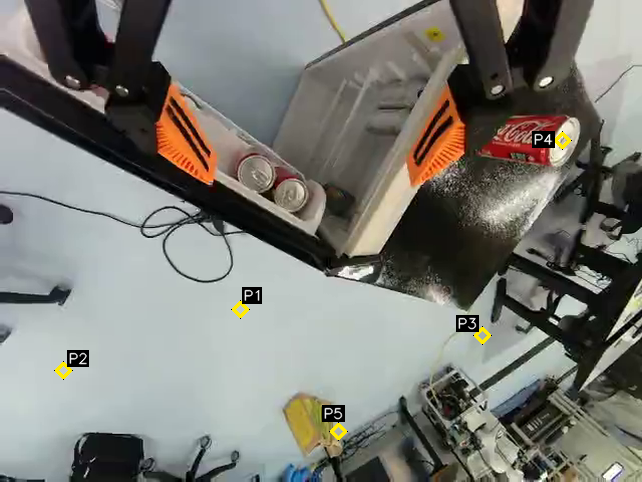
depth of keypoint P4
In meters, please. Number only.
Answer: 0.27
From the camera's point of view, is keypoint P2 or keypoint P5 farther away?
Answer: keypoint P5
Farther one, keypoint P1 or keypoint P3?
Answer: keypoint P3
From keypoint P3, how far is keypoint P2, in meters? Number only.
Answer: 3.37
